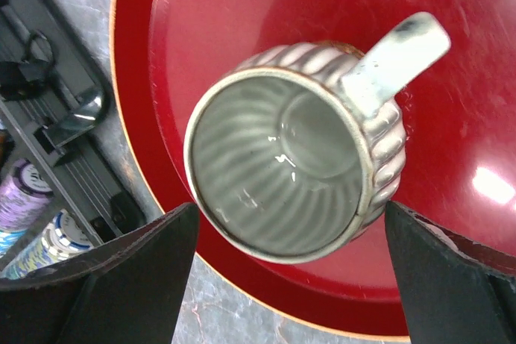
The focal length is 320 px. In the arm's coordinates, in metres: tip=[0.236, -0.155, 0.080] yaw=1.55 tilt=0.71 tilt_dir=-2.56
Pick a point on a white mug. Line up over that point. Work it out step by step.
White mug: at (294, 140)
Spot straight below the gripper: (293, 206)
Offset right in the picture ≈ -0.005 m
Offset up in the picture ≈ 0.029 m
Picture right, in the arm's axes = (cos(yaw), sin(yaw)) = (cos(1.55), sin(1.55)) = (0.021, 1.000)
Picture up, in the arm's axes = (-sin(yaw), cos(yaw)) = (-1.000, 0.021)
Move = offset right × picture right + offset up × picture up = -0.005 × (0.021, 1.000) + 0.029 × (-1.000, 0.021) = (-0.029, -0.004) m
New position = tip + move = (0.236, -0.155) + (-0.029, -0.004) = (0.207, -0.159) m
Distance to move = √((-0.029)² + (-0.004)²) = 0.029 m
Lined up to begin with (within 0.02 m)? 0.029 ≥ 0.02, so no
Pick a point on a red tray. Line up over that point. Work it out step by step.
Red tray: at (503, 107)
Spot straight below the gripper: (293, 206)
Offset right in the picture ≈ 0.085 m
Offset up in the picture ≈ 0.044 m
Picture right, in the arm's axes = (cos(yaw), sin(yaw)) = (cos(1.55), sin(1.55)) = (0.021, 1.000)
Picture up, in the arm's axes = (-sin(yaw), cos(yaw)) = (-1.000, 0.021)
Move = offset right × picture right + offset up × picture up = 0.085 × (0.021, 1.000) + 0.044 × (-1.000, 0.021) = (-0.042, 0.086) m
New position = tip + move = (0.236, -0.155) + (-0.042, 0.086) = (0.194, -0.069) m
Distance to move = √((-0.042)² + 0.086²) = 0.096 m
Lined up to begin with (within 0.02 m)? 0.096 ≥ 0.02, so no
